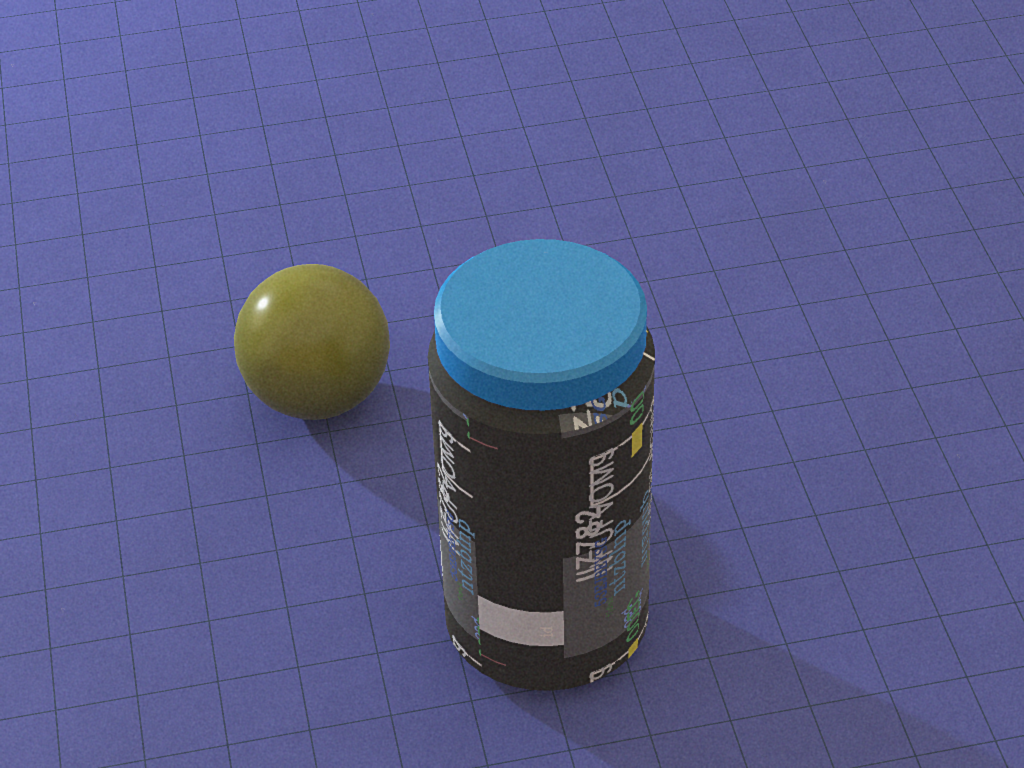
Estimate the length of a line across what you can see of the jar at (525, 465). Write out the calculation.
Real span ≈ 6.6 cm
Endpoints: (435, 465), (651, 465)
Span in the image = 651 - 435 = 216 px
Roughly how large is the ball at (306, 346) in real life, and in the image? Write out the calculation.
Real span ≈ 5.5 cm
Endpoints: (257, 396), (366, 287)
Span in the image = sqrt((366 - 257)^2 + (396 - 287)^2) = 154 px
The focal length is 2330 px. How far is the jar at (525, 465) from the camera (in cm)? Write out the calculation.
Distance from the camera = focal length * real span / span in the image = 2330 * 6.6 / 216 = 71.2 cm
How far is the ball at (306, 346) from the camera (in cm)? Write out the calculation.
Distance from the camera = focal length * real span / span in the image = 2330 * 5.5 / 154 = 83.2 cm
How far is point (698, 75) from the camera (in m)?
1.008
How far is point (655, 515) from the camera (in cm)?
82.3
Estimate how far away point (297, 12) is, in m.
1.049
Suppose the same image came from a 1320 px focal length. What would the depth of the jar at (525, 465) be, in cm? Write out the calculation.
Distance from the camera = focal length * real span / span in the image = 1320 * 6.6 / 216 = 40.3 cm
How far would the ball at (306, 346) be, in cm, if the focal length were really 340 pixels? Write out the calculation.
Distance from the camera = focal length * real span / span in the image = 340 * 5.5 / 154 = 12.1 cm
